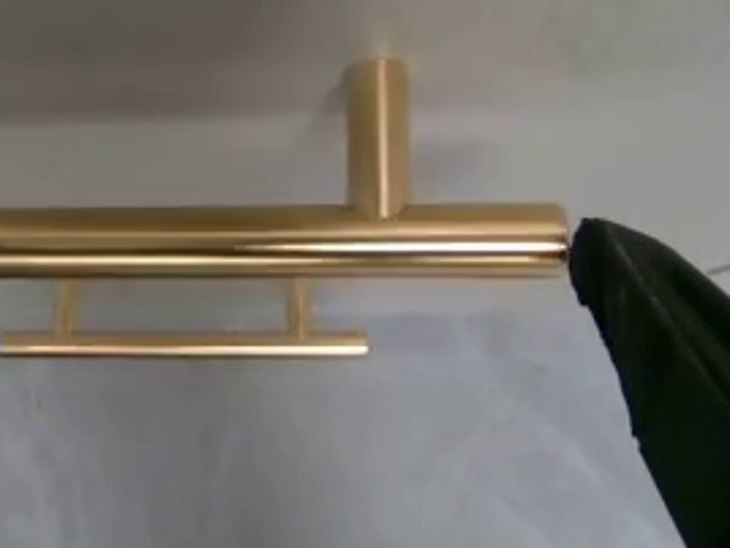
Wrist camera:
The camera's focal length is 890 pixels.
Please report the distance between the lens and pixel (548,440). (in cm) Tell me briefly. Approximately 55 cm.
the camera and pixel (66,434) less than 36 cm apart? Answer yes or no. No
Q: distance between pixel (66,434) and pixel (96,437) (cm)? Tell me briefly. 2 cm or so.
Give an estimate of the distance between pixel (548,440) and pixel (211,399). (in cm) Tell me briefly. It's about 20 cm.
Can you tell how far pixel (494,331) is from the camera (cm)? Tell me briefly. I'd estimate 56 cm.
